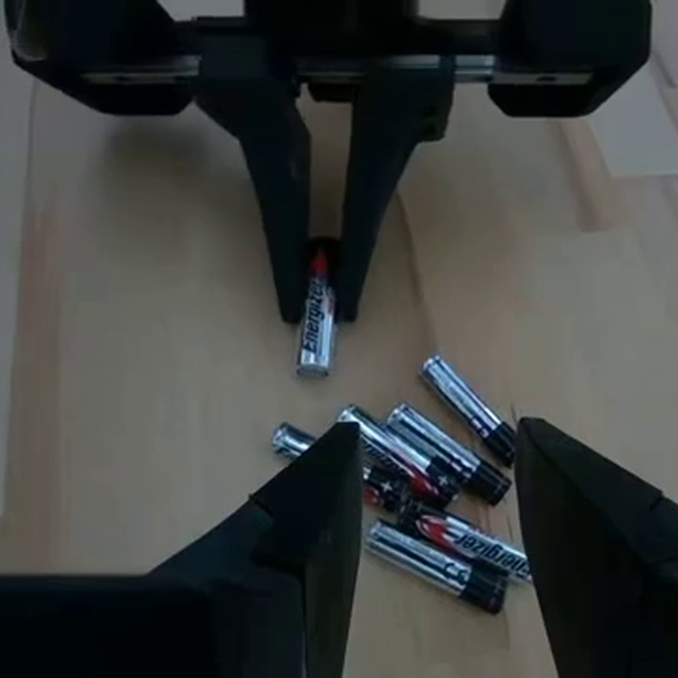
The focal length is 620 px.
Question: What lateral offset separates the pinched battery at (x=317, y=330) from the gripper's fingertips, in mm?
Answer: 28 millimetres left

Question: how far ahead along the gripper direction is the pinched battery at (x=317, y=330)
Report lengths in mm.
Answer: 96 millimetres

